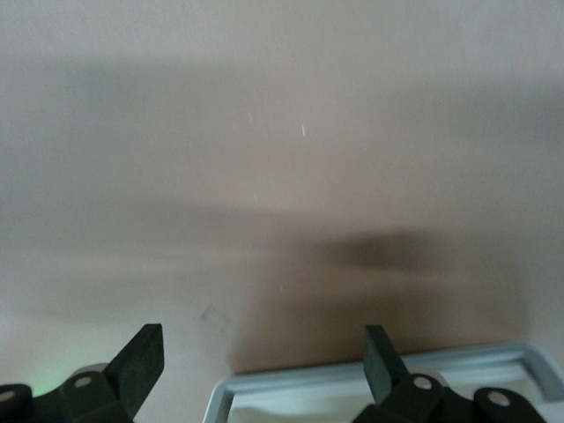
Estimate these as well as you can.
Prompt: I'd like to know the distance between the spot at (284, 298) and the spot at (272, 198). (in centimetres)
Response: Around 9.1 cm.

Prompt: i need the depth for the spot at (268, 338)
(in centimetres)
Response: I'd say 30.8 cm.

Prompt: The spot at (84, 54) from the spot at (260, 325), distance, in centimetres?
Response: Best guess: 24.2 cm.

